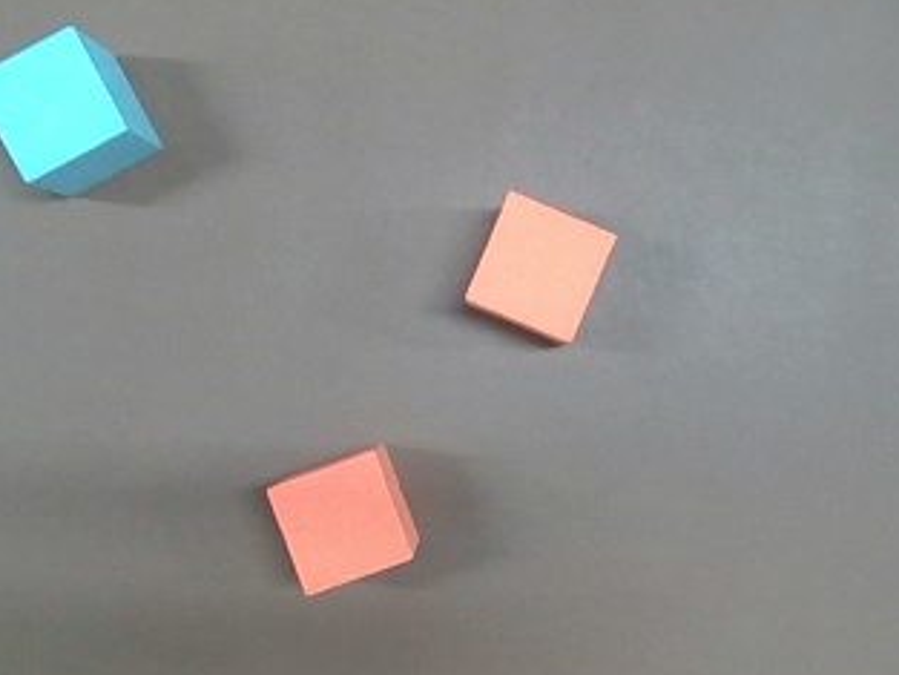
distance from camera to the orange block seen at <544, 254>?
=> around 22.0 inches
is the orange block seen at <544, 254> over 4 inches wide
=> no
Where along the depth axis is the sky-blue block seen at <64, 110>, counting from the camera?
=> around 21.7 inches
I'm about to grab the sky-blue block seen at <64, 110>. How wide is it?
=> around 2.8 inches
